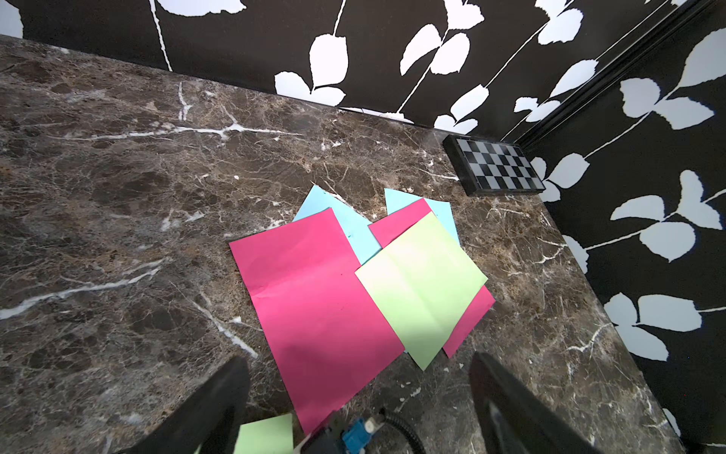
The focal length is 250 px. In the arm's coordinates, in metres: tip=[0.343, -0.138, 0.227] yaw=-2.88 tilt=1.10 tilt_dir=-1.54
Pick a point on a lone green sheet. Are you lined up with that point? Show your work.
Lone green sheet: pixel (267, 434)
Where the gripper would land if it went straight down: (270, 386)
Offset right in the image ≈ -0.011 m
Offset up in the image ≈ -0.029 m
Image right, in the arm's axes = (cos(yaw), sin(yaw)) = (cos(-2.88), sin(-2.88)) = (-0.966, -0.259)
Image up, in the arm's axes = (-sin(yaw), cos(yaw)) = (0.259, -0.966)
Move = offset right · image right + offset up · image up = -0.011 · (-0.966, -0.259) + (-0.029) · (0.259, -0.966) = (0.003, 0.031) m
Target = tip + move = (0.343, -0.138) + (0.003, 0.031) = (0.346, -0.107) m
Distance to move = √(0.003² + 0.031²) = 0.031 m
Lined up (within 0.02 m)? 0.031 ≥ 0.02, so no
